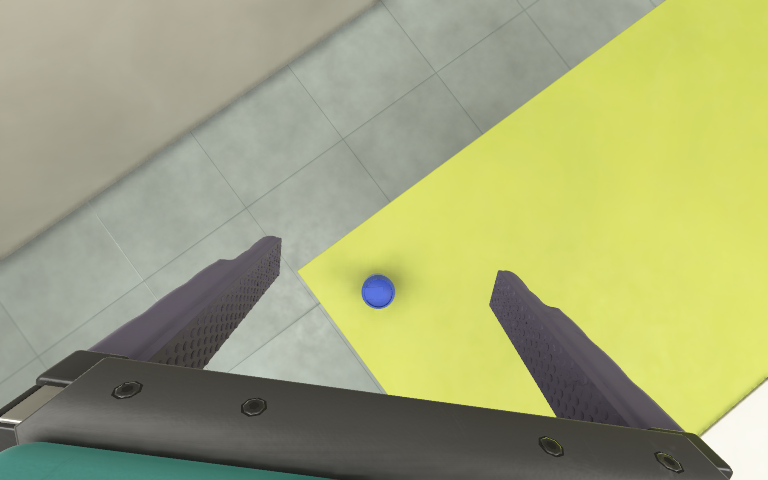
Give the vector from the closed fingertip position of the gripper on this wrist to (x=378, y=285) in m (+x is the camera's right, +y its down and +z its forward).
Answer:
(-0.009, 0.033, 0.186)

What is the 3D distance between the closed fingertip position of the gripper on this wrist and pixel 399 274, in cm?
27.7

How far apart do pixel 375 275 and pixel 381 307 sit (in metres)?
0.039

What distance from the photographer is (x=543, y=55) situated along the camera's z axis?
1.280 meters

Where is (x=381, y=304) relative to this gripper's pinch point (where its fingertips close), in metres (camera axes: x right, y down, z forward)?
(-0.005, 0.054, 0.185)

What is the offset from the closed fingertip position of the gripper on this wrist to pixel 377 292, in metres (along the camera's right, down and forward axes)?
(-0.010, 0.040, 0.184)

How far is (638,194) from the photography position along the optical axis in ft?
1.645

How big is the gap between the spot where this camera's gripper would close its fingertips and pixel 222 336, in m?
0.100

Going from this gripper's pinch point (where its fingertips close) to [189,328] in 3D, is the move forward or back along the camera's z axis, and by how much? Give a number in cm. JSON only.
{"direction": "back", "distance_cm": 9.9}

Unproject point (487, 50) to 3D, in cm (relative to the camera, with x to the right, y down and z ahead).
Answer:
(38.3, -70.1, 127.3)

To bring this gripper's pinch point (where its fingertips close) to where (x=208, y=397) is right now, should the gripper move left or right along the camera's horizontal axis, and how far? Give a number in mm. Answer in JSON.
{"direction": "left", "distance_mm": 36}

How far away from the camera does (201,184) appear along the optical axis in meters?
1.205

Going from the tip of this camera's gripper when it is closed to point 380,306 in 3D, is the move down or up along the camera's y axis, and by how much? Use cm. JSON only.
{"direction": "down", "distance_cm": 5.6}

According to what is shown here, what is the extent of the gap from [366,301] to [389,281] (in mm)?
36

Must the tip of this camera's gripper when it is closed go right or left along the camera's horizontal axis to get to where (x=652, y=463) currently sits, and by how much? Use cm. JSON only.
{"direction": "right", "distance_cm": 5.0}

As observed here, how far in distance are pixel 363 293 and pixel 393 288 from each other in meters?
0.036

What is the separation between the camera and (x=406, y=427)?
67mm

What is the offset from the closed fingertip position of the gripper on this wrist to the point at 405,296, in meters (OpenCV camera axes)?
(0.028, 0.059, 0.273)

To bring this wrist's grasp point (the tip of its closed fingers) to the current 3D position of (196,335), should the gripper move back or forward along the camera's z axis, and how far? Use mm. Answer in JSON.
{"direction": "back", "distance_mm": 93}

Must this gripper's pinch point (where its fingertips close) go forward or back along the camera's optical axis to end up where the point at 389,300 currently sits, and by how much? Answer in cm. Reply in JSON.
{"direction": "forward", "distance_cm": 18.6}
